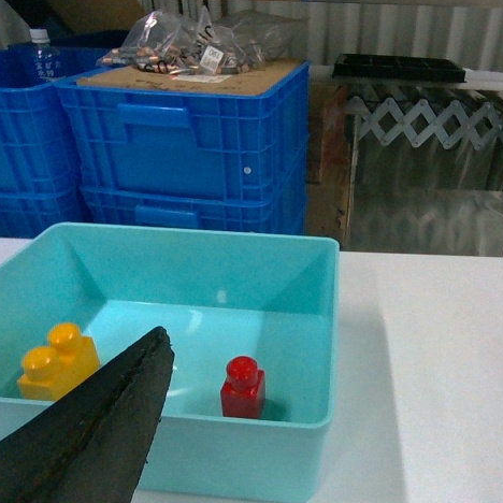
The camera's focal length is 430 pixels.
How would you describe where the red block @ x=244, y=386 is, relative to the fingers, on all three gripper axes in centimeters?
Answer:
left by 6.1, down by 19.5, forward by 17.0
